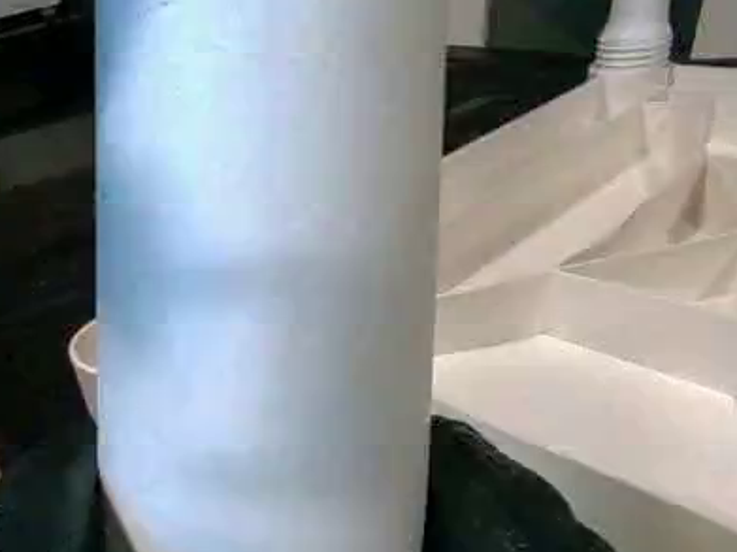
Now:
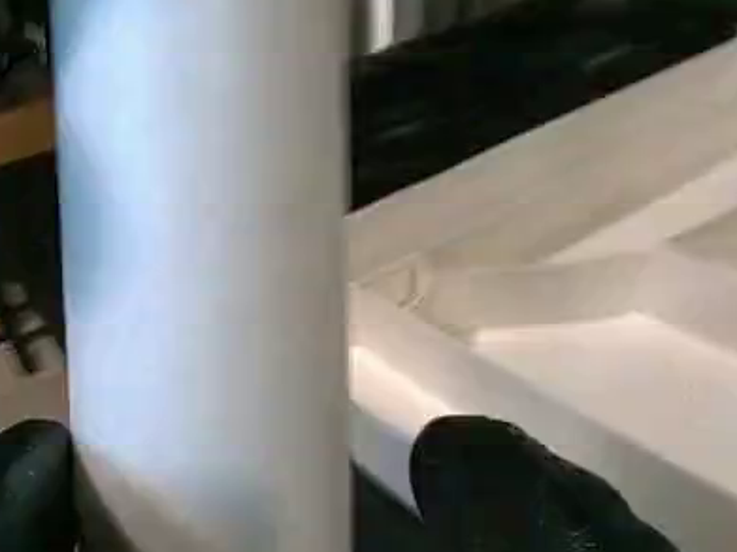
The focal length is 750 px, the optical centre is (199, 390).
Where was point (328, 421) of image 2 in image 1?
moved
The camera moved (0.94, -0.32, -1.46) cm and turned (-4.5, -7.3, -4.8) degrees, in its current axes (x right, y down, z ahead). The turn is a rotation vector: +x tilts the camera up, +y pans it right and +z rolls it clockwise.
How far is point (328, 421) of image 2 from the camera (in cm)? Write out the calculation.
Same point in image 1: it moved, so can't triangulate
Depth by eye ≈ 8.8 cm
